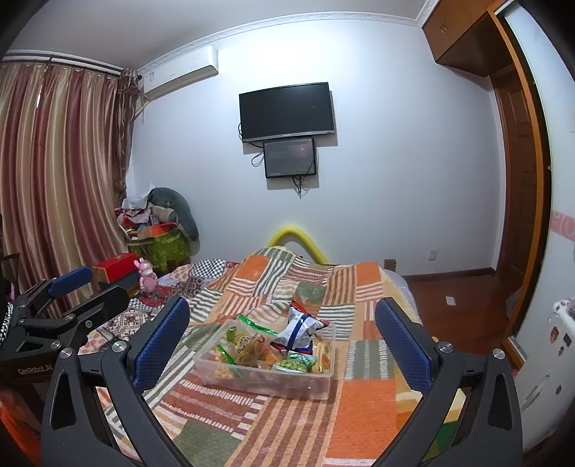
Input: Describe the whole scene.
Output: A robot's two black gripper jaws with blue pads reach toward a bed covered in a patchwork-patterned spread, where a clear plastic bin holds assorted packets. Behind it is a pale wall with two dark screens, with striped curtains and a pile of belongings on the left. A doorway with a brown wooden frame is on the right.
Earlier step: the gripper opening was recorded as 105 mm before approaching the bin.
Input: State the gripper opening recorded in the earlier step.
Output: 105 mm
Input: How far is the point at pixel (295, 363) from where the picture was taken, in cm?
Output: 32.7
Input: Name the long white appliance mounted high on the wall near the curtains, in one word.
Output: Conditioner
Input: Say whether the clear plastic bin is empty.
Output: No, it holds packets.
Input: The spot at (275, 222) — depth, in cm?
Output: 183.1
